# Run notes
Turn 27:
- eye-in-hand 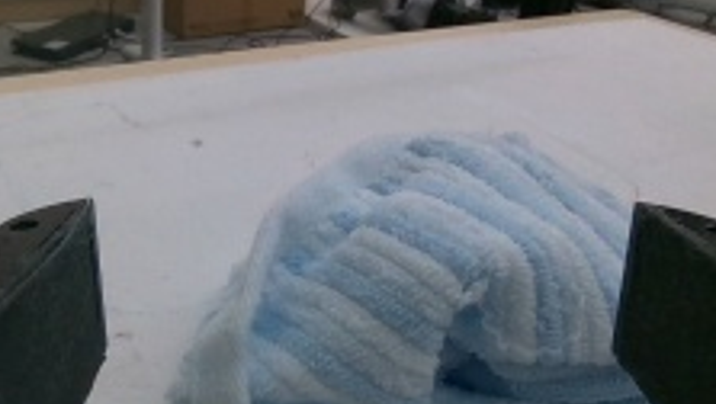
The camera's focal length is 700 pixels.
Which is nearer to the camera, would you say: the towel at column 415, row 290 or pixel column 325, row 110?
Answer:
the towel at column 415, row 290
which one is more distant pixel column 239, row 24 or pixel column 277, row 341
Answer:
The more distant is pixel column 239, row 24.
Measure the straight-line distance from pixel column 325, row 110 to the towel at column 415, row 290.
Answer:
They're about 24.3 cm apart.
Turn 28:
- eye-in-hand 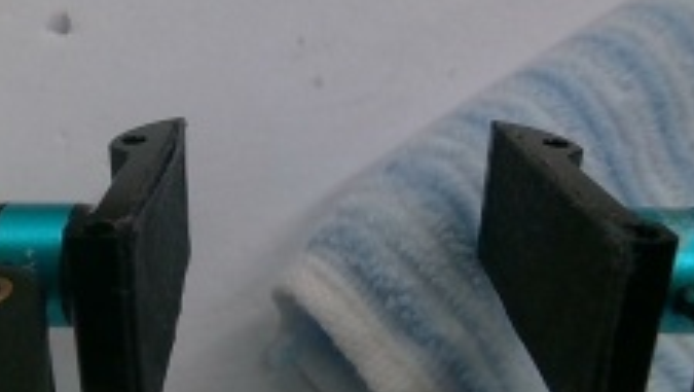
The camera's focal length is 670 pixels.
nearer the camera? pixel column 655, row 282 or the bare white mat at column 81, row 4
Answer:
Pixel column 655, row 282 is nearer.
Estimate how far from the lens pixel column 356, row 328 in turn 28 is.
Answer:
Maybe 9.5 cm.
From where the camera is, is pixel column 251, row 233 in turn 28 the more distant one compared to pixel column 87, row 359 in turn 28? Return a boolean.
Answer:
True
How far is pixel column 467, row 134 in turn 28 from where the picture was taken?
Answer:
11.4 cm or so.
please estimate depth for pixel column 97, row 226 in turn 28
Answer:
6.9 cm or so.
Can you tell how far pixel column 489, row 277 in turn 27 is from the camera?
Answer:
Roughly 17.5 cm.
